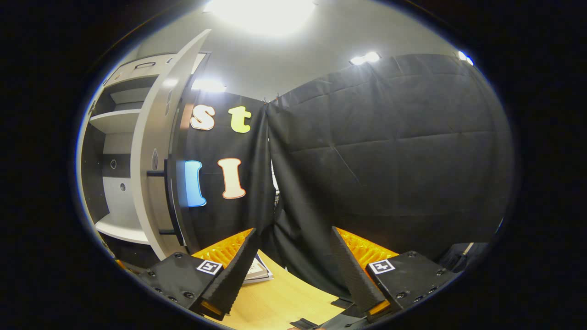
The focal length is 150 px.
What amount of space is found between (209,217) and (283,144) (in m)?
0.728

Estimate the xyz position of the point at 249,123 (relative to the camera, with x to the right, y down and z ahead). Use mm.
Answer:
(-363, -406, 1078)

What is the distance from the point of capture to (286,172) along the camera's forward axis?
0.966 metres

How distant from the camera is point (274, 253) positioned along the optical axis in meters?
1.019

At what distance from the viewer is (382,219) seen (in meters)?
0.523

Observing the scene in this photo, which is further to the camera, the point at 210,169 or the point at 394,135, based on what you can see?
the point at 210,169

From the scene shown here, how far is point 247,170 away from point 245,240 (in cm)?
93.9

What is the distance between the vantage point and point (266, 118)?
117.1 cm

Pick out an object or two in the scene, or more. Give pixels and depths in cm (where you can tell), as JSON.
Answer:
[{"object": "book", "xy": [257, 273], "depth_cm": 46.1}, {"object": "wooden table", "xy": [279, 298]}]

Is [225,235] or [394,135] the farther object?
[225,235]

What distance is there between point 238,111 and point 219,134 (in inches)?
11.32

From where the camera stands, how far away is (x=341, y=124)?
660 millimetres

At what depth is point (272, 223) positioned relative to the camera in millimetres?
1058

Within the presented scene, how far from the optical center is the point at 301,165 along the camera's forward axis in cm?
84.9

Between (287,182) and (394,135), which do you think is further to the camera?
(287,182)

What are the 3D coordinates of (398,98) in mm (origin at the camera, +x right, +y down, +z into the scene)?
(447, -342, 443)

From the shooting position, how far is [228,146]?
926mm

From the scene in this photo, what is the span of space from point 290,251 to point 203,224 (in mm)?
655
